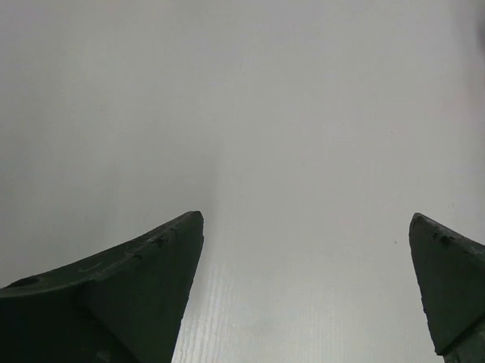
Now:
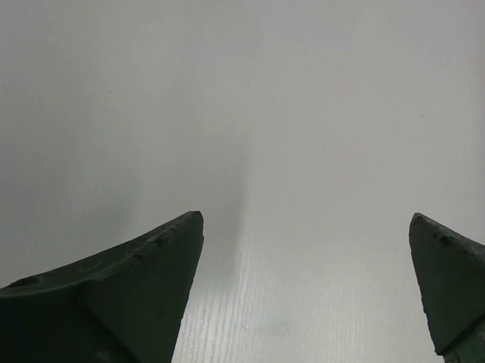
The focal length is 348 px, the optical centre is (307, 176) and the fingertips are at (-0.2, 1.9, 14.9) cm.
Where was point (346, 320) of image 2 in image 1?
[326, 320]
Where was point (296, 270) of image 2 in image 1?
[279, 272]
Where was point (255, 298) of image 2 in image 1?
[242, 298]
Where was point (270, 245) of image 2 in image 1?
[253, 248]
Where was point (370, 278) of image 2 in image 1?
[348, 281]
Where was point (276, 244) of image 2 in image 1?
[258, 248]
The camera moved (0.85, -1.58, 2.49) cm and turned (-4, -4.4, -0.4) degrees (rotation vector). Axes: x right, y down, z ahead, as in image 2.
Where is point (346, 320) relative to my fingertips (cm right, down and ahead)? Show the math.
Same point in image 1: (326, 320)
Lens distortion: small
Corrected for the turn = (326, 320) rotated by (4, 4.4, 0.4) degrees = (351, 293)
Shift in y = 293 - 320 = -27 px
Pixels from centre = 293 - 176 = 117 px
Depth = (focal length × move down - pixels from centre × move ahead) / shift = (348 × (-1.58) - 117 × 2.49) / (-27) = (-549.84 - 291.33) / (-27) = -841.17 / (-27) = 31.2 cm
Right of the camera ≈ 3.4 cm
Down from the camera ≈ 13.0 cm
From the fingertips = (right, down, depth) - fingertips = (3.4, 13.0, 31.2) - (-0.2, 1.9, 14.9) = (3.6, 11.1, 16.3) cm
Between the fingers? no
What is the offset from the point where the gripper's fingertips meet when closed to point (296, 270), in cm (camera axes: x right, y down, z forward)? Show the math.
Same point in image 1: (279, 272)
Lens distortion: small
Corrected for the turn = (279, 272) rotated by (4, 4.4, 0.4) degrees = (305, 246)
Shift in y = 246 - 270 = -24 px
Pixels from centre = 246 - 176 = 70 px
Depth = (focal length × move down - pixels from centre × move ahead) / shift = (348 × (-1.58) - 70 × 2.49) / (-24) = (-549.84 - 174.3) / (-24) = -724.14 / (-24) = 30.2 cm
Right of the camera = (x - centre x) × depth / focal length = (296 - 307) × 30.2 / 348 = -1.0 cm
Down from the camera = (y - centre y) × depth / focal length = (270 - 176) × 30.2 / 348 = 8.2 cm
From the fingertips = (right, down, depth) - fingertips = (-1.0, 8.2, 30.2) - (-0.2, 1.9, 14.9) = (-0.8, 6.3, 15.3) cm
Between the fingers? no
